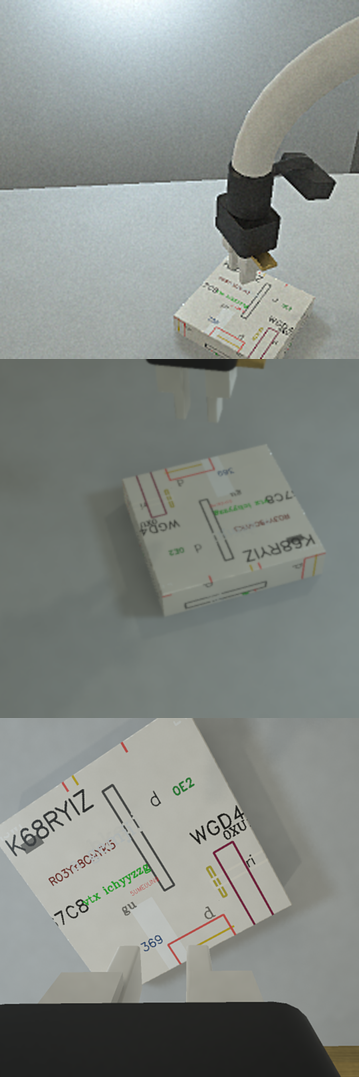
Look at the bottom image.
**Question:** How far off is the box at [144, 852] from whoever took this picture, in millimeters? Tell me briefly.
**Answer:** The box at [144, 852] lies at roughly 220 mm from the camera.

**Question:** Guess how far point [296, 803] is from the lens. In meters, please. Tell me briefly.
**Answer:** Point [296, 803] lies at roughly 0.240 m from the camera.

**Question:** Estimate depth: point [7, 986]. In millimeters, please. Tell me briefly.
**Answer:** In camera coordinates, point [7, 986] has a depth of 288 mm.

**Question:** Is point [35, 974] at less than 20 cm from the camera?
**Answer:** No.

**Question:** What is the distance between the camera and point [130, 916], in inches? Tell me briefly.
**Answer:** Along the camera's viewing axis, point [130, 916] is 9.1 in out.

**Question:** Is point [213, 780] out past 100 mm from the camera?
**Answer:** Yes.

